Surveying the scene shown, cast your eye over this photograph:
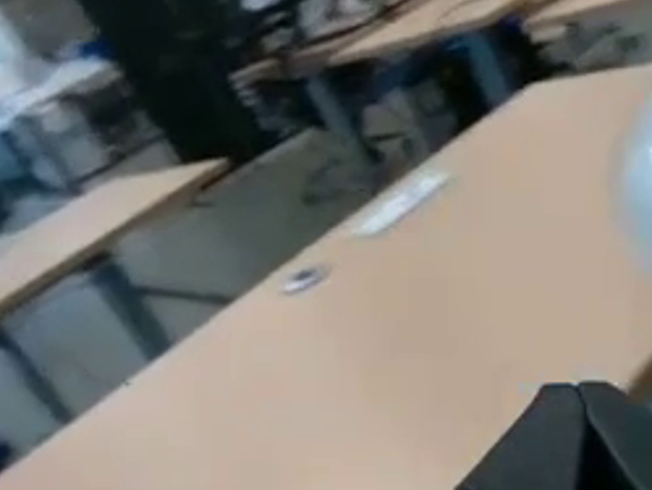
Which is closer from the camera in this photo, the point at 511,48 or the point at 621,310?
the point at 621,310

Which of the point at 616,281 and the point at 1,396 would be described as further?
the point at 1,396

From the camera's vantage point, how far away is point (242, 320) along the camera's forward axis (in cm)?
114.0

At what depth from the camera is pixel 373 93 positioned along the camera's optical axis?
3.44m

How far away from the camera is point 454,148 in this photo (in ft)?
4.57

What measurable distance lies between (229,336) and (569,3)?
56.46 inches

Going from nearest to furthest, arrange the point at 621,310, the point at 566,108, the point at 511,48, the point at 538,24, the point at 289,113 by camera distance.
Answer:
the point at 621,310, the point at 566,108, the point at 538,24, the point at 511,48, the point at 289,113

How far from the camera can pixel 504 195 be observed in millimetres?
1081

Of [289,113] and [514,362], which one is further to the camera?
[289,113]

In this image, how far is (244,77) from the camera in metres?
3.73

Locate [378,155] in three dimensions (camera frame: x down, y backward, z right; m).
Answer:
(-0.379, -3.677, 0.237)

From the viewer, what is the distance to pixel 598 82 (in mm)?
1323

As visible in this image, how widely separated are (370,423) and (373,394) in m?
0.05

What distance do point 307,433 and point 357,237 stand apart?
46.9cm

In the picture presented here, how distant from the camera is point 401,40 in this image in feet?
8.22

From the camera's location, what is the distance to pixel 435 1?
2844 mm

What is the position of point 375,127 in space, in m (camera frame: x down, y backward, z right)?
(-0.527, -3.863, 0.237)

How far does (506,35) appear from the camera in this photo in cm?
252.1

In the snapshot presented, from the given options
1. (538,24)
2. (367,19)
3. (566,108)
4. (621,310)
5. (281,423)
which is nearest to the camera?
(621,310)

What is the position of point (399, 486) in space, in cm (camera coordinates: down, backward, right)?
(18.3, -64.2, 5.7)

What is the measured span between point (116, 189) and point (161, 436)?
1.76 m

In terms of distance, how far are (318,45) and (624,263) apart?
2.55m

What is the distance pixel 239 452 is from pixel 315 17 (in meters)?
2.92
